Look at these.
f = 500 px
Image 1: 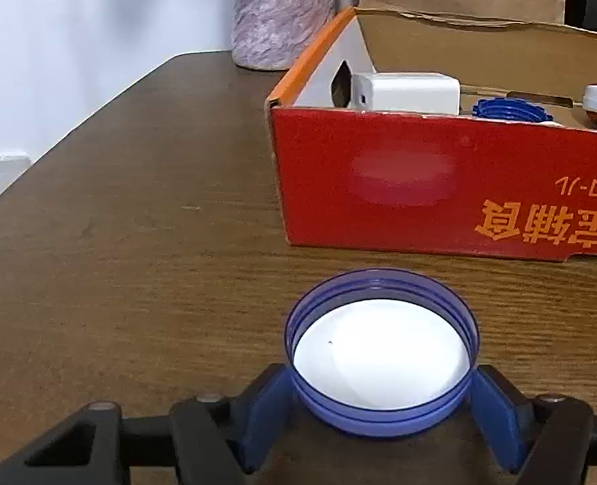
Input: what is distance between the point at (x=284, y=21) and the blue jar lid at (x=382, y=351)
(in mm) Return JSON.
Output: {"estimate_mm": 364}
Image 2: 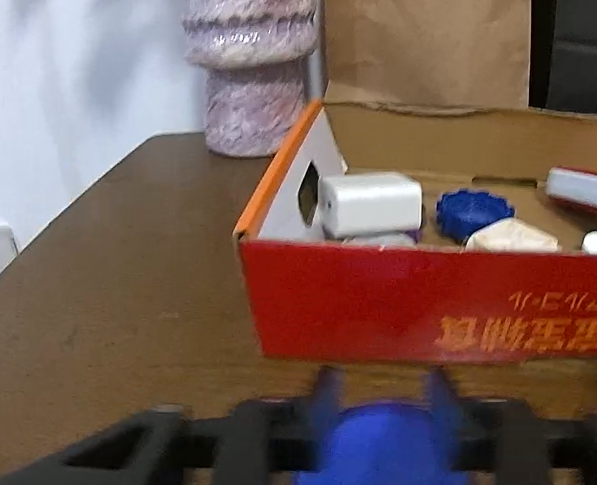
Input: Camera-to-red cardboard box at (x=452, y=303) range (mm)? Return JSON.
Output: {"estimate_mm": 204}
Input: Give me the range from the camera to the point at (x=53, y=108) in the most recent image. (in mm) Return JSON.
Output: {"estimate_mm": 628}
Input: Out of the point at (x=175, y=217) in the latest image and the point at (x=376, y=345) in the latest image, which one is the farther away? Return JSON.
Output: {"estimate": "point at (x=175, y=217) in the latest image"}
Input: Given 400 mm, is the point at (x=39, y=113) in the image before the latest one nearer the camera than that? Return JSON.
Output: {"estimate": false}
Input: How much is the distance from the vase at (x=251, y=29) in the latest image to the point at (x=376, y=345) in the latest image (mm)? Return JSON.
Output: {"estimate_mm": 306}
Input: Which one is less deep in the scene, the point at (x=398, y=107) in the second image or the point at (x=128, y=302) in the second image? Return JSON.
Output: {"estimate": "point at (x=128, y=302) in the second image"}
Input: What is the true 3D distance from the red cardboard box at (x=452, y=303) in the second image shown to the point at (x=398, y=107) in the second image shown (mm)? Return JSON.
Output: {"estimate_mm": 227}
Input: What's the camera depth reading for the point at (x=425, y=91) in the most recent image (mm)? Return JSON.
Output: {"estimate_mm": 449}
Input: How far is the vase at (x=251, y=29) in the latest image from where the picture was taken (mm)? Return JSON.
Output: {"estimate_mm": 407}
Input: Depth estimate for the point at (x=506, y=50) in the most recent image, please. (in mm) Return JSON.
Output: {"estimate_mm": 411}
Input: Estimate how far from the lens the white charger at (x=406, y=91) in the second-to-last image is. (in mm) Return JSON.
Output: {"estimate_mm": 253}
